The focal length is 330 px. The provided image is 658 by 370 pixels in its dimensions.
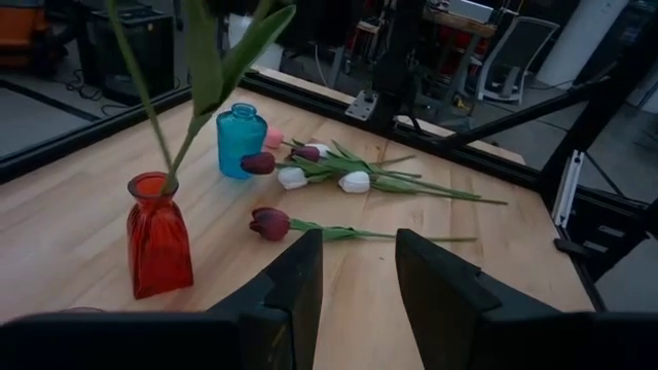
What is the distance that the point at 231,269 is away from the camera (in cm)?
36.1

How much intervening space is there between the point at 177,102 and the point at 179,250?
0.410 metres

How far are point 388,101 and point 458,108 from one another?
2936 mm

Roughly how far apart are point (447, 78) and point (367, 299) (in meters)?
3.256

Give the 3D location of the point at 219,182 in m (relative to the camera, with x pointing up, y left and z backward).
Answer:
(0.008, 0.159, -0.475)

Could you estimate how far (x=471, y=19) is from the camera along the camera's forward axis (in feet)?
7.471

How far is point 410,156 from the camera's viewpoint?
68.9 cm

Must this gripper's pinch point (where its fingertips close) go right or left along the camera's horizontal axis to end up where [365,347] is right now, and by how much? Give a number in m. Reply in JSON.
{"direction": "right", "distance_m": 0.024}

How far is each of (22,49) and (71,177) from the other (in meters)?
2.496

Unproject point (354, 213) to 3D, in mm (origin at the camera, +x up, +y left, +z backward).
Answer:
(-37, -34, -491)

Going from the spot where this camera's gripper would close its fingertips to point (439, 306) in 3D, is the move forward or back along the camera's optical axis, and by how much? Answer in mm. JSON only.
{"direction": "back", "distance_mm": 36}

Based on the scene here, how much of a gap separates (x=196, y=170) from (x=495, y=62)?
291.5 centimetres

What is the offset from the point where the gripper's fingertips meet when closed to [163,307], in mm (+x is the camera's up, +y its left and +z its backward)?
(-93, 166, -199)

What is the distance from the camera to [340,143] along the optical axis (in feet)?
2.177

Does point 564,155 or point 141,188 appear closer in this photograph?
point 141,188

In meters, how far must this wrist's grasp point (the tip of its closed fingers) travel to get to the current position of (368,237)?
0.352

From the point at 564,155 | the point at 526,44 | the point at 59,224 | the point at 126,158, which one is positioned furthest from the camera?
the point at 526,44

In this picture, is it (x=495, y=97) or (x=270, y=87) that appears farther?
(x=495, y=97)

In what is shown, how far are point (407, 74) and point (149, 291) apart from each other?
0.547 meters

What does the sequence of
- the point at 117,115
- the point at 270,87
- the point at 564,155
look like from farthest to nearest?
the point at 270,87
the point at 564,155
the point at 117,115

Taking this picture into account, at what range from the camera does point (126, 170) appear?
0.448m

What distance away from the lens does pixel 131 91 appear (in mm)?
2200

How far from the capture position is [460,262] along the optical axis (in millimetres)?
80

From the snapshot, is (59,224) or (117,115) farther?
(117,115)

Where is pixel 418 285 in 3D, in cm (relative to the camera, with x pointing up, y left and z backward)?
(-2.5, -2.3, -8.5)

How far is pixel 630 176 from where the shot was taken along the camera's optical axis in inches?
133.82

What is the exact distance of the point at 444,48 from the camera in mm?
3139
